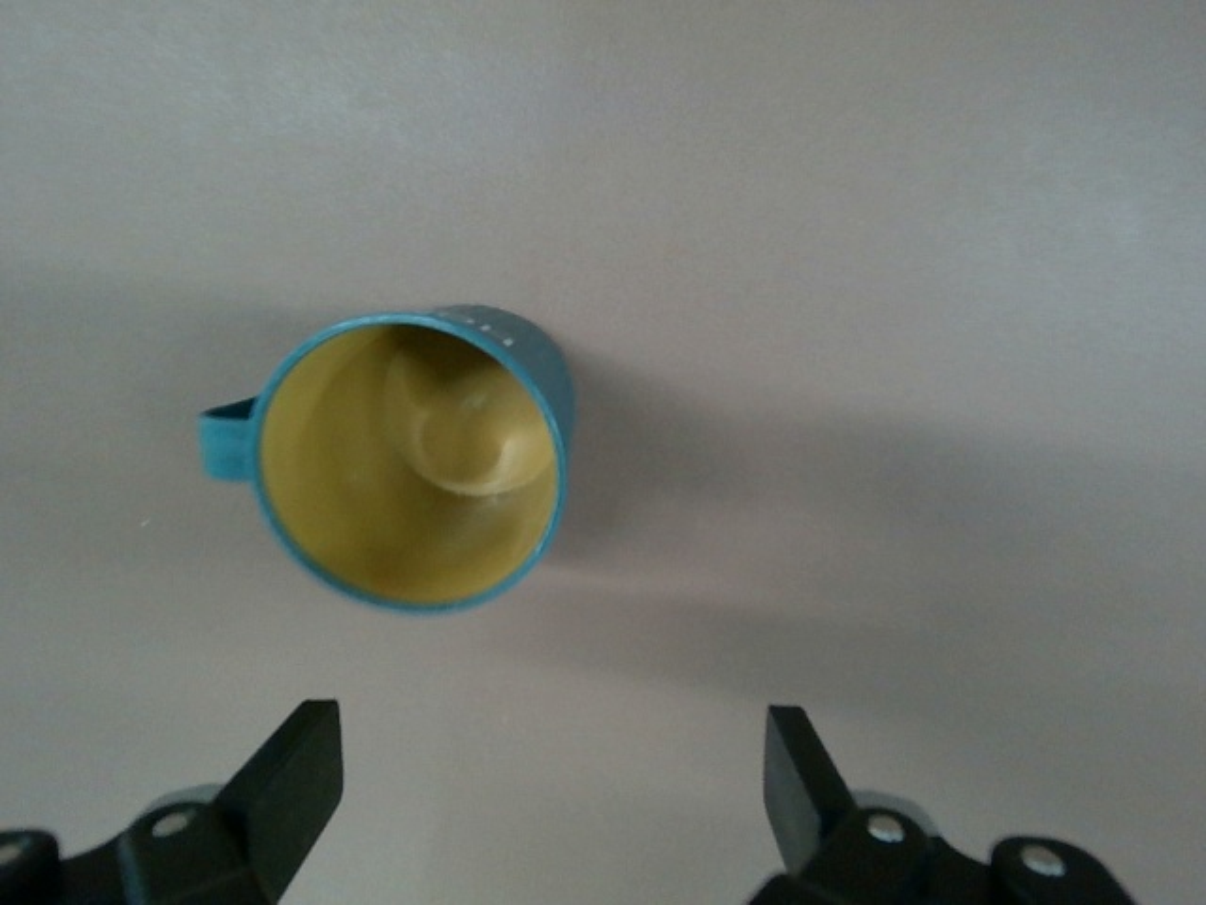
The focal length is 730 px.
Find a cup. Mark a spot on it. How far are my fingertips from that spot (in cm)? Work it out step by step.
Where the fingertips would meet: at (559, 721), depth ≈ 16.4 cm
Cup: at (400, 451), depth ≈ 28.0 cm
Forward = object depth - fingertip depth = 28.0 - 16.4 = 11.6 cm
Right of the fingertips ≈ -6.9 cm
Down from the fingertips ≈ -6.1 cm
Straight-line distance = √(forward² + right² + down²) = √(11.6² + (-6.9)² + (-6.1)²) = 14.8 cm
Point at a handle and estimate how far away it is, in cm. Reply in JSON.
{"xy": [223, 428], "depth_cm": 20.1}
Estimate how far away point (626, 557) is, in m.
0.296
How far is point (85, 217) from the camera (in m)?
0.266
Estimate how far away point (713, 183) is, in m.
0.259
